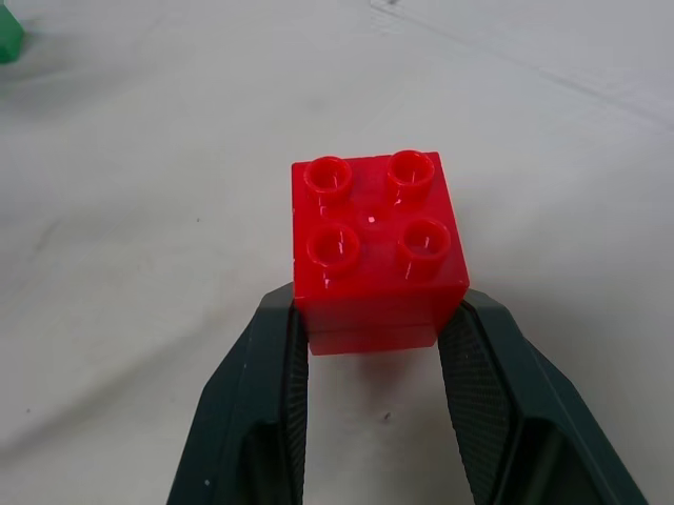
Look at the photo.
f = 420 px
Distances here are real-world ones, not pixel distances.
Kindly provide the distance between the spot at pixel (x=42, y=223) and the spot at pixel (x=461, y=424).
around 163 millimeters
Am I right that the spot at pixel (x=461, y=424) is closer to the camera than the spot at pixel (x=42, y=223), or not? Answer yes or no.
yes
Determine whether the spot at pixel (x=85, y=437) is positioned at a distance of less than 40 millimeters from the camera. Answer yes or no.
no
Determine whether the spot at pixel (x=216, y=415) is positioned at a distance of less than 99 millimeters from the camera. Answer yes or no.
yes
is the spot at pixel (x=294, y=308) further away than 40 millimeters from cam
Answer yes or no.
yes
Depth reading at the spot at pixel (x=152, y=391)?
around 116 millimeters
